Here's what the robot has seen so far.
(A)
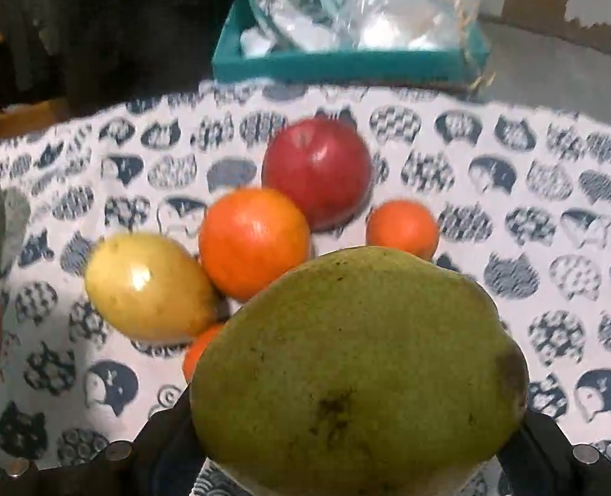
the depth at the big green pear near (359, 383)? 7 cm
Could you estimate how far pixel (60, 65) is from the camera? 56 cm
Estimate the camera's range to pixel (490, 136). 28 cm
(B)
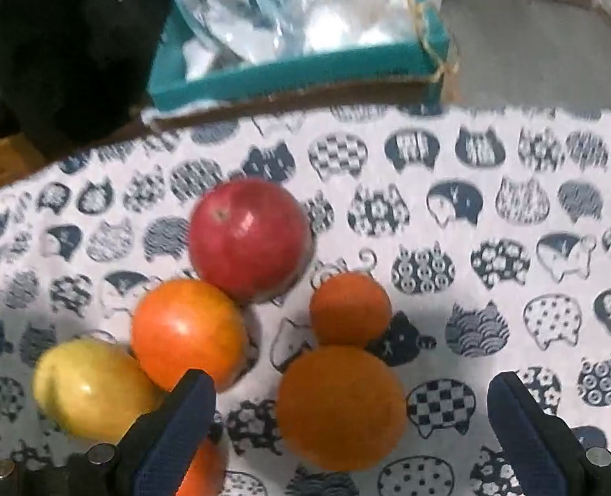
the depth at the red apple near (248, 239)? 20 cm
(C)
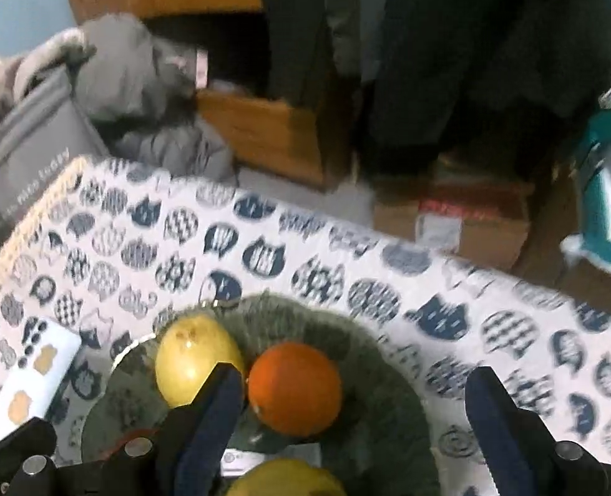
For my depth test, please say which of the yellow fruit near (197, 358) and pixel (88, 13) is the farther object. pixel (88, 13)
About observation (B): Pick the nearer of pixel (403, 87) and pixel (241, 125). pixel (241, 125)
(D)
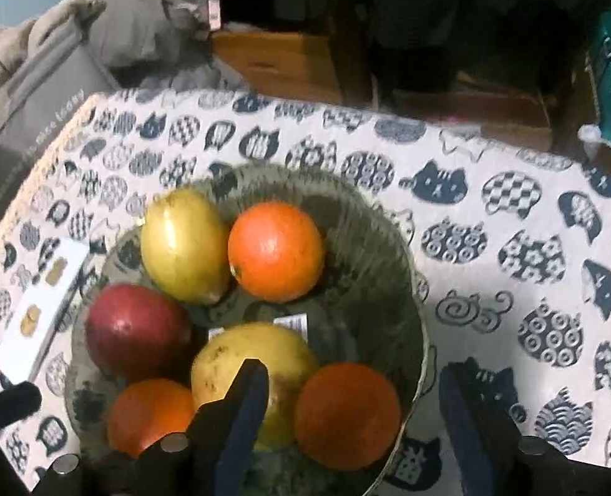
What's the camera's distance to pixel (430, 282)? 23 cm
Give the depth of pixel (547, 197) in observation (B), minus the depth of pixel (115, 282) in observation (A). 6 cm
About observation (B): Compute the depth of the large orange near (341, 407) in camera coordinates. 16 cm
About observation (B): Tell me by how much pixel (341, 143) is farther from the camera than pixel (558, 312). 7 cm
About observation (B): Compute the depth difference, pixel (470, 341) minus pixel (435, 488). 4 cm
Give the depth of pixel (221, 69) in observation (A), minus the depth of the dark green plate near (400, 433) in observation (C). 22 cm
